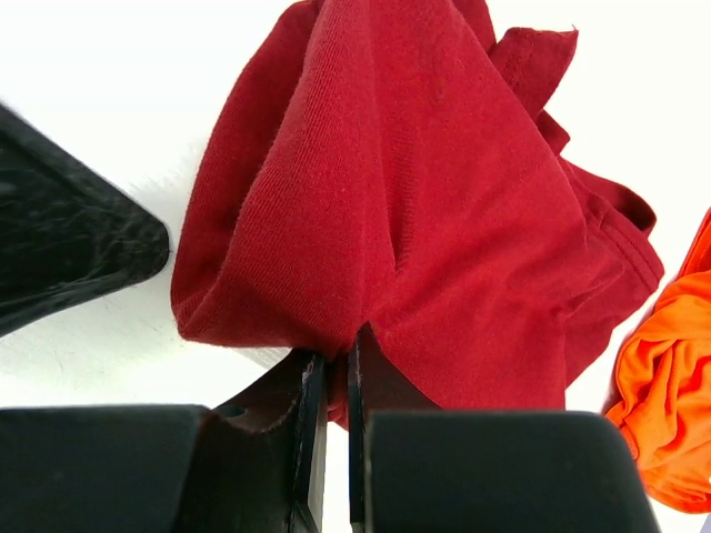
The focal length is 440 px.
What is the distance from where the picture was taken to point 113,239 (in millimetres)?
84

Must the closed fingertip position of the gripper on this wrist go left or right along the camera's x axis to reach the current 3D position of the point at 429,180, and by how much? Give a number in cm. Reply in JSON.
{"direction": "right", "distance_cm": 3.2}

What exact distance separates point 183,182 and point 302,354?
0.313 ft

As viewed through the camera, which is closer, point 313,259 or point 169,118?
point 313,259

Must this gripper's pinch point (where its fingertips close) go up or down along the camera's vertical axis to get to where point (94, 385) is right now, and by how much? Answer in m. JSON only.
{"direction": "down", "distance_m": 0.024}

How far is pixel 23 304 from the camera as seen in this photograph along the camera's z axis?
7.6 cm

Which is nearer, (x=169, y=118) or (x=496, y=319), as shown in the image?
(x=169, y=118)

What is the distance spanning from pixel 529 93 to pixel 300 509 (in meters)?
0.182

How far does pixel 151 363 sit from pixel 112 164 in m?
0.076

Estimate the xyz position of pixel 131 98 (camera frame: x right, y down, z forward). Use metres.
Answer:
(-0.080, -0.061, 0.153)

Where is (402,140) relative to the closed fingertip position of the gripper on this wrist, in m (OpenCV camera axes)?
(0.021, -0.063, 0.001)

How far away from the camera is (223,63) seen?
0.166 metres

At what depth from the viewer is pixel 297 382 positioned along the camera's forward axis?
89 millimetres

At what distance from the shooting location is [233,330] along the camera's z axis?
111mm

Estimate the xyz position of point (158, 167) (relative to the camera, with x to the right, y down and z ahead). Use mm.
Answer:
(-73, -38, 160)

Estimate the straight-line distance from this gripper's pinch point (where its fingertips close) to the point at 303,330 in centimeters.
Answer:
3.9

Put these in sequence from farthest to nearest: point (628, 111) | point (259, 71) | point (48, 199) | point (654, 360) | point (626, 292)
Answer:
point (654, 360), point (628, 111), point (626, 292), point (259, 71), point (48, 199)

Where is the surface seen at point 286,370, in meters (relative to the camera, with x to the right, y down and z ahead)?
(-0.016, 0.022, 0.096)

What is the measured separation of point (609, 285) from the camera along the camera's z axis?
0.788 ft

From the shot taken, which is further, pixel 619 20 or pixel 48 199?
pixel 619 20

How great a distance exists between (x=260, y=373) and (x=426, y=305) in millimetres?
78

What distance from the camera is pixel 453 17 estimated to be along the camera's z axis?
0.493 ft

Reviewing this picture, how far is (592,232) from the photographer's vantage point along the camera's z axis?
23.0 cm

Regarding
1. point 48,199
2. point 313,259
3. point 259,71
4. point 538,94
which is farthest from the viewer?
point 538,94

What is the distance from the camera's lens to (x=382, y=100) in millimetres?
141

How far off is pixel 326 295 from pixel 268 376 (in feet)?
0.084

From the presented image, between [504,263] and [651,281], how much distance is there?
126 mm
